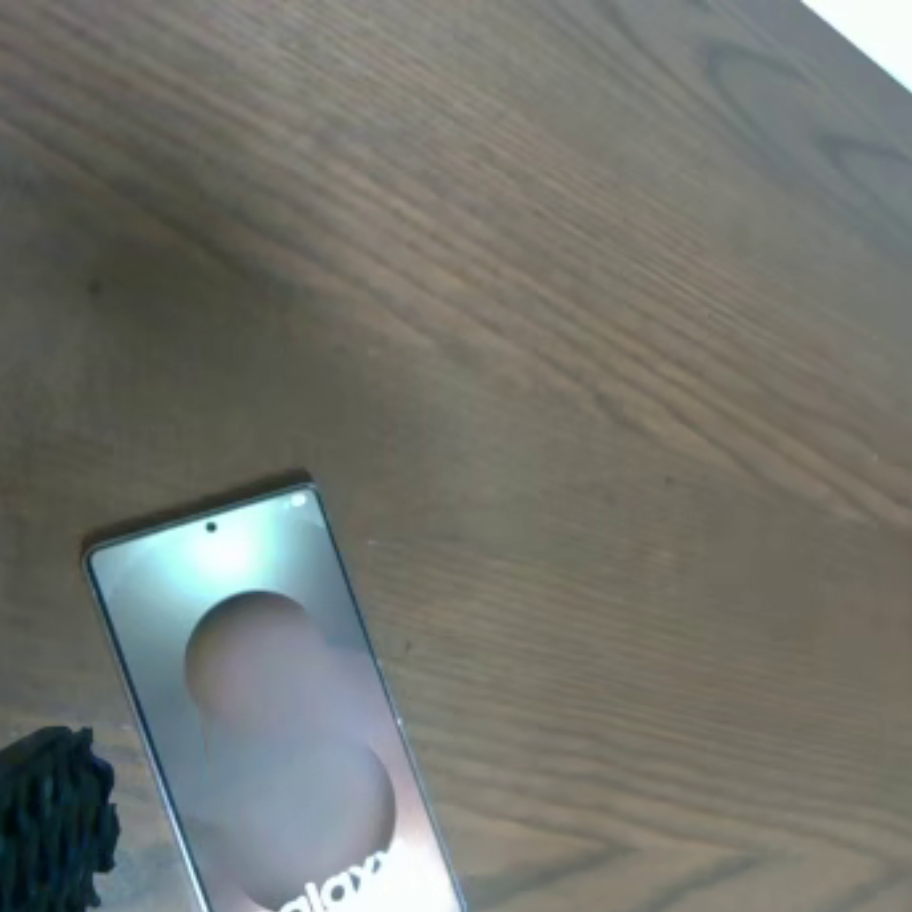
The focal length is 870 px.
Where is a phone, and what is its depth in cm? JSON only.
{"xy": [292, 794], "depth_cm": 27.8}
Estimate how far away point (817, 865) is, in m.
0.42
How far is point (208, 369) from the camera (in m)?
0.30
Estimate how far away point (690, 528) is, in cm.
41.3
